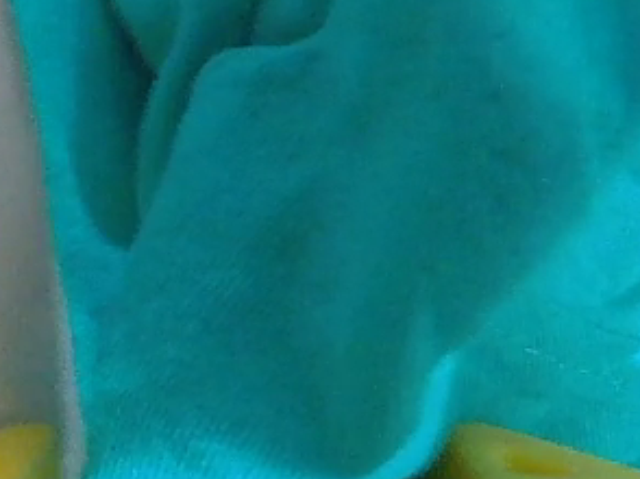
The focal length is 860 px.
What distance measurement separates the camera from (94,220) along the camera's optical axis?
0.083m

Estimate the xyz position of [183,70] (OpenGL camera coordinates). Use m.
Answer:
(-0.013, 0.017, -0.082)

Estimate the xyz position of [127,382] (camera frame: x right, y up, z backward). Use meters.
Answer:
(-0.016, -0.012, -0.071)

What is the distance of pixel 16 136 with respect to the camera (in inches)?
3.48

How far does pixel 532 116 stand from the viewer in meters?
0.066

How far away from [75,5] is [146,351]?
0.124 feet

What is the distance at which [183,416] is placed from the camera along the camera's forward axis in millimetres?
71

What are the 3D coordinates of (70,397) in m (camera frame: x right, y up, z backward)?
(-0.028, -0.018, -0.096)

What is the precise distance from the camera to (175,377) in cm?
7.2

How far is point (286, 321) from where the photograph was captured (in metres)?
0.074

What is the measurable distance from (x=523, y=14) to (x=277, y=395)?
37 millimetres

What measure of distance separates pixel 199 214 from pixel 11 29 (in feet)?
0.105

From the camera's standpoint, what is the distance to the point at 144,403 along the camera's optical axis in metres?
0.071

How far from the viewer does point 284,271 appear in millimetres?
75

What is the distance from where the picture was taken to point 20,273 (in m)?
0.090

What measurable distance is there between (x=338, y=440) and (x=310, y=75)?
0.104ft
